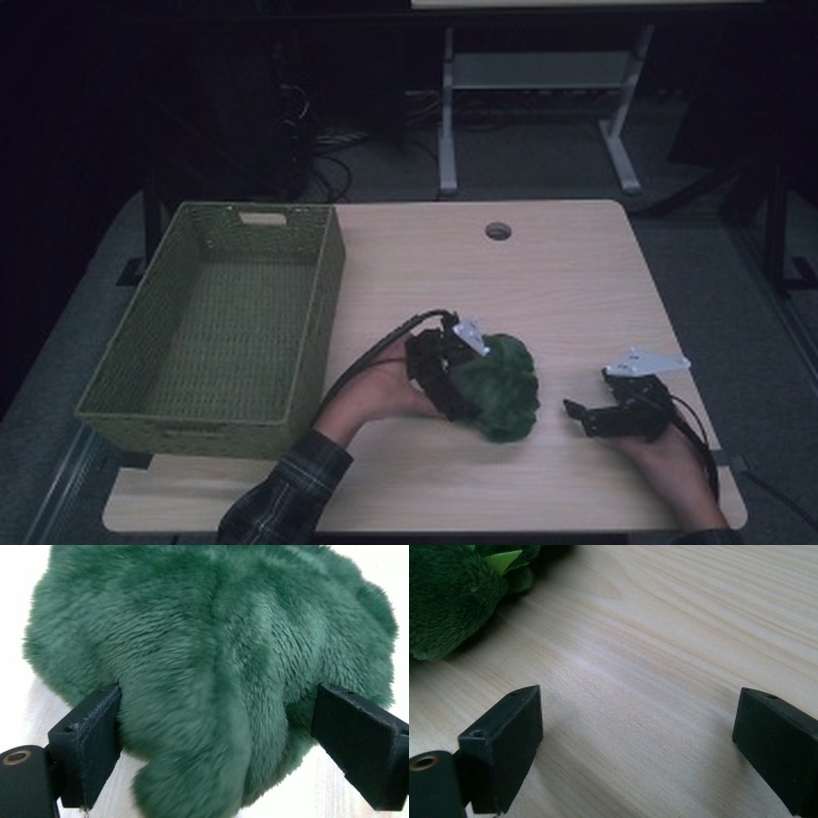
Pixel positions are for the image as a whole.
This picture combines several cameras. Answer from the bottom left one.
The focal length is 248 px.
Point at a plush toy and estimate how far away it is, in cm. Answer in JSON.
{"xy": [214, 630], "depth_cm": 7.4}
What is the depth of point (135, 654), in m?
0.077
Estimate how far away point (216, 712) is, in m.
0.069
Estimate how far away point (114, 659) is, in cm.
8.0
